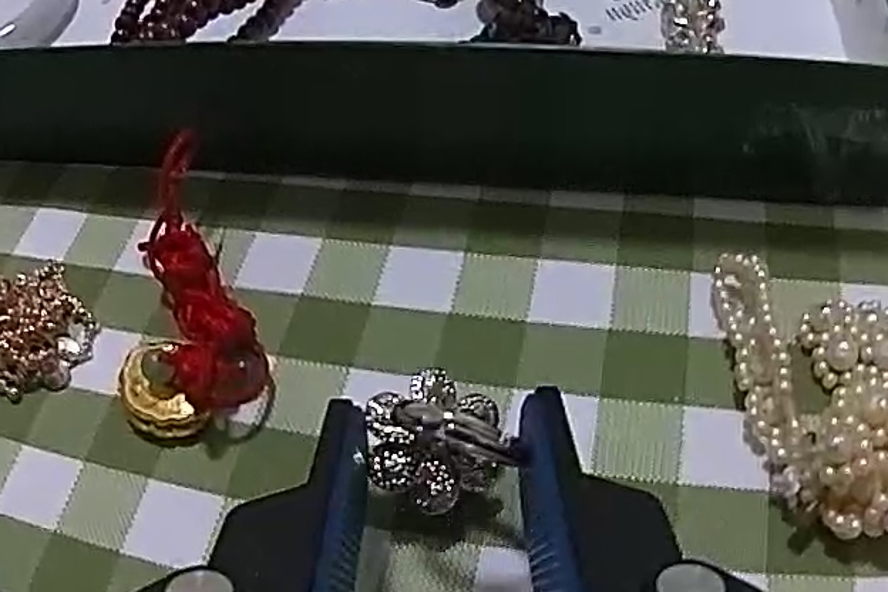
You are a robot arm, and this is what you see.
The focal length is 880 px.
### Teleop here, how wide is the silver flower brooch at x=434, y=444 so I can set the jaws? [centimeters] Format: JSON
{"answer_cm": 2.2}

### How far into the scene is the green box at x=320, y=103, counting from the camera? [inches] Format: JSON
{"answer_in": 6.7}

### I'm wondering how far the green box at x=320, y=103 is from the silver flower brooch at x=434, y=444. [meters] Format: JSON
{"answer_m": 0.075}

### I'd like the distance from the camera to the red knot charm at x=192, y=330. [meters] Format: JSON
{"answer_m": 0.150}

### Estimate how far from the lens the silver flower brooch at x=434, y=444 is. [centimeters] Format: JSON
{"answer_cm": 12.2}

